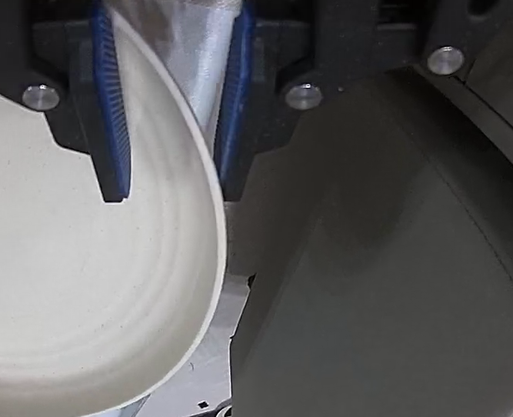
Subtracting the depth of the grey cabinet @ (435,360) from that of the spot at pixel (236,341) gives 16 in.
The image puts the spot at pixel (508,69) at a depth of 9 in.
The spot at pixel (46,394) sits 7 in from the camera.
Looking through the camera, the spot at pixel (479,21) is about 3 in away.
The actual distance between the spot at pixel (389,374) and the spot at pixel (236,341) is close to 16 in.
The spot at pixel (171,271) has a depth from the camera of 6 in.
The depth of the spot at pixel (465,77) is 10 in.
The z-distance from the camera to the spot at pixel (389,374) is 9 in.
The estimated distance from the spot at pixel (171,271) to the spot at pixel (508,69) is 8 in.
